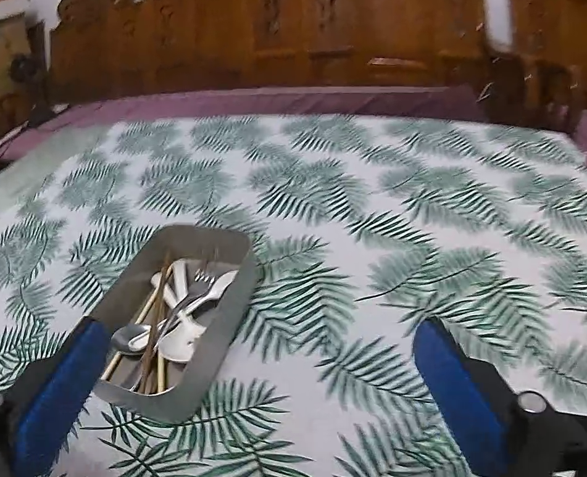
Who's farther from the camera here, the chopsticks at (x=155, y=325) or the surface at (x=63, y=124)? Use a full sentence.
Of the chopsticks at (x=155, y=325) and the surface at (x=63, y=124), the more distant from the viewpoint is the surface at (x=63, y=124).
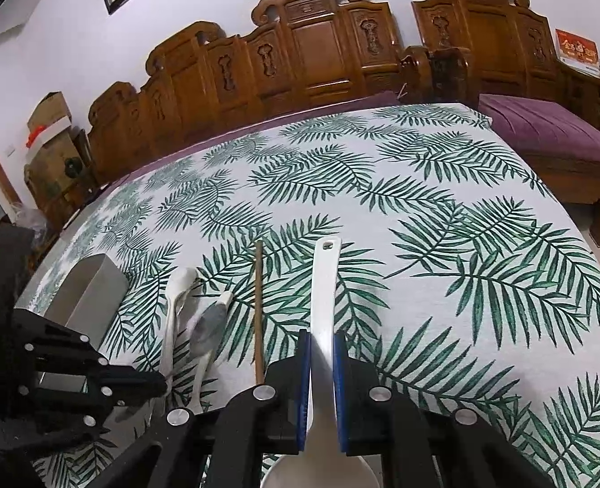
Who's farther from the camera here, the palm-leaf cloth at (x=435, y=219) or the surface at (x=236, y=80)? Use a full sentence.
Of the palm-leaf cloth at (x=435, y=219) and the surface at (x=236, y=80), the more distant from the viewpoint is the surface at (x=236, y=80).
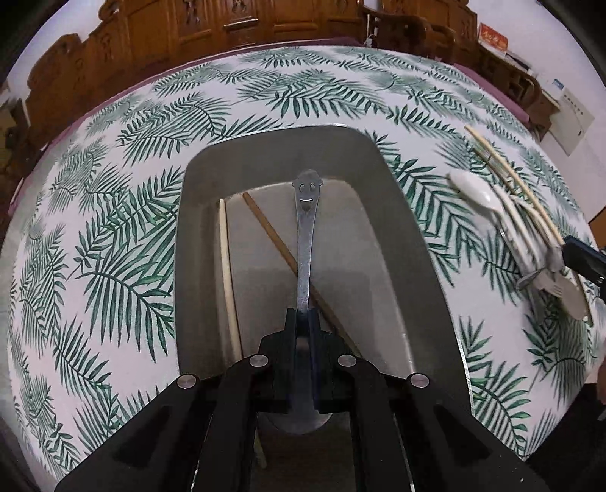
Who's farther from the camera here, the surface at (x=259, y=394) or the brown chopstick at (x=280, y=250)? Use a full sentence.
Of the surface at (x=259, y=394) and the brown chopstick at (x=280, y=250), the more distant from the viewpoint is the brown chopstick at (x=280, y=250).
